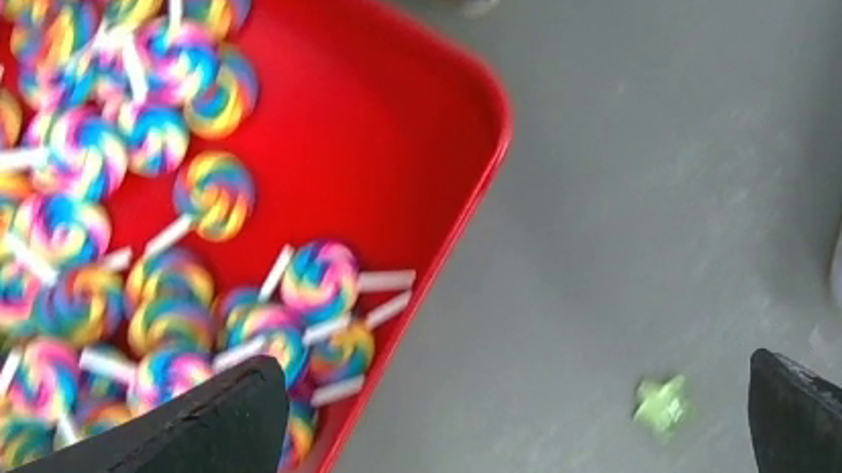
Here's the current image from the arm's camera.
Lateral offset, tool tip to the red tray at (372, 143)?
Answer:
4.8 centimetres left
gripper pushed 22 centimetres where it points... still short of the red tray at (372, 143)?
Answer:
no
